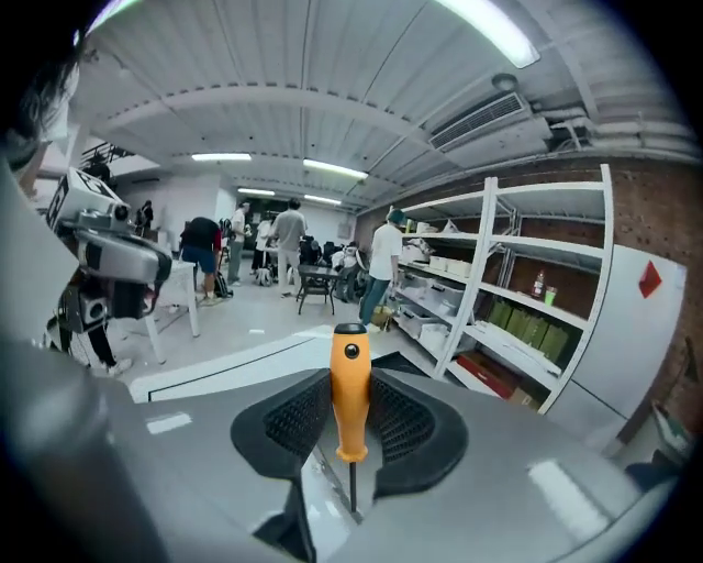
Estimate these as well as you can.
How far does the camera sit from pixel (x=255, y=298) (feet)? ~8.1ft
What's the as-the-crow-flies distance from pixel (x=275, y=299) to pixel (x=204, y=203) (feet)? ~12.3ft
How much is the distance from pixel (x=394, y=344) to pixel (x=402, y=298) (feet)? ~2.3ft
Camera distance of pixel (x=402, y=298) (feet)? ~7.9ft
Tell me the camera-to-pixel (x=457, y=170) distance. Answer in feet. ~6.6ft
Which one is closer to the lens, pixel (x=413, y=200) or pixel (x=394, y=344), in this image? pixel (x=394, y=344)
